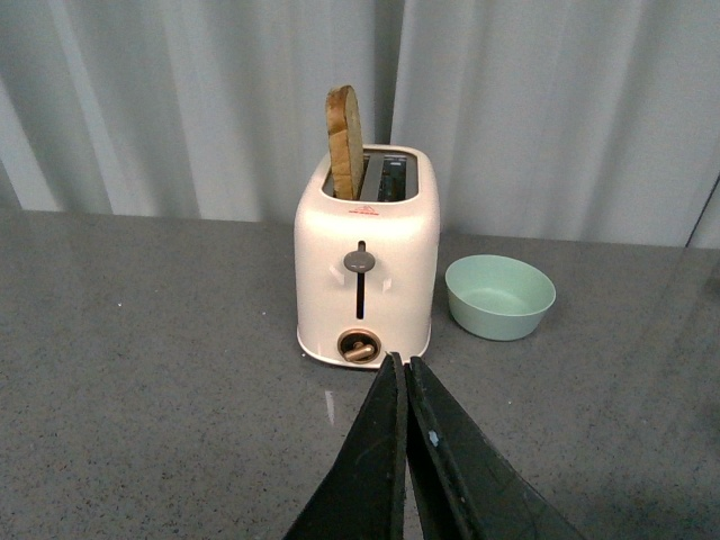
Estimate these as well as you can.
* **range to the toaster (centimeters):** 34
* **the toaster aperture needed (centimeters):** 12
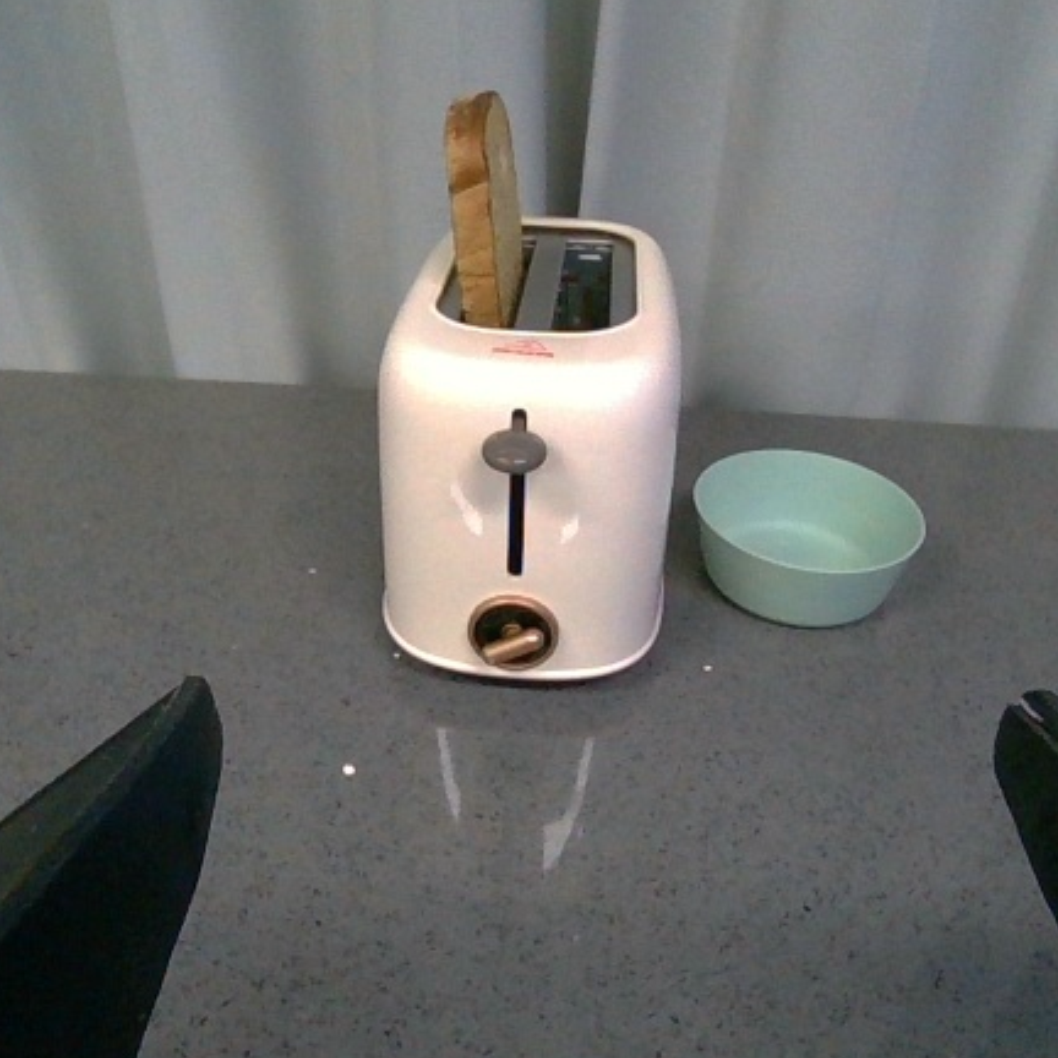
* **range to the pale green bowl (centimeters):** 57
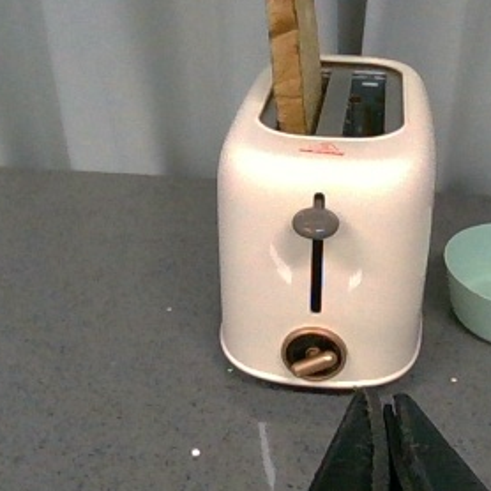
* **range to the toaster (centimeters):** 36
